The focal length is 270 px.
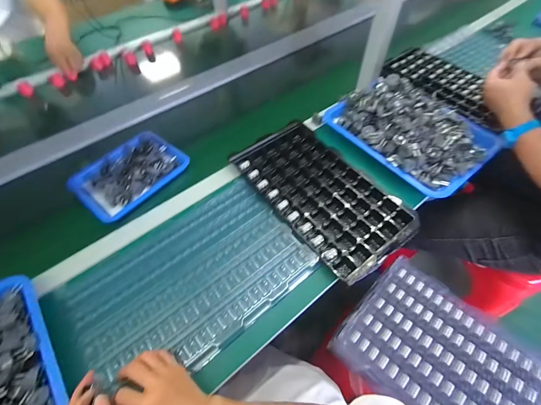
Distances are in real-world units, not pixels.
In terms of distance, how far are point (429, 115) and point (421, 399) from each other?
0.529 meters

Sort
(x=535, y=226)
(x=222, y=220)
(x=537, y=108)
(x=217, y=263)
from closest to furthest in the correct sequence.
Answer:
1. (x=217, y=263)
2. (x=222, y=220)
3. (x=535, y=226)
4. (x=537, y=108)

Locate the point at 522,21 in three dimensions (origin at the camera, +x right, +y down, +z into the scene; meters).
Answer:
(0.862, -0.621, 0.922)

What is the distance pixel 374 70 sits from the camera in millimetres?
689

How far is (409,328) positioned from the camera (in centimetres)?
51.5

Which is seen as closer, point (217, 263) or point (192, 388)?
point (192, 388)

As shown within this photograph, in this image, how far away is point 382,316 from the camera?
532mm

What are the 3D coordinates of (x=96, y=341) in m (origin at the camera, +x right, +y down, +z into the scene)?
(-0.265, 0.212, 0.409)

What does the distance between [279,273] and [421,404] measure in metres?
0.321

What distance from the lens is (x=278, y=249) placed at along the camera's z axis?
0.481 metres

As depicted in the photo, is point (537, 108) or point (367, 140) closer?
point (367, 140)

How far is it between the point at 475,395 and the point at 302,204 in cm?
43.3

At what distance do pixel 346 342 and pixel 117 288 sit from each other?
16.69 inches

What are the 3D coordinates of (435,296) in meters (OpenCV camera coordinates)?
(0.336, 0.193, 0.549)

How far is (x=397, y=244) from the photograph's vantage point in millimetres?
481

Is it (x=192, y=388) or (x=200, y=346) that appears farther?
(x=200, y=346)

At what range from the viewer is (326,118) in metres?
0.663

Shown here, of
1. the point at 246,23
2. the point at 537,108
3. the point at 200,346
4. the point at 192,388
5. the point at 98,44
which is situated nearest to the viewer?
the point at 192,388

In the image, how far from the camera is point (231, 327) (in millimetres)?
410

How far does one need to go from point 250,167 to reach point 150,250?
256mm

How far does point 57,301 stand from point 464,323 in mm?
728

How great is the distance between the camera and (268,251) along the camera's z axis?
0.481 metres

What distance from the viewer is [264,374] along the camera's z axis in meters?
0.540
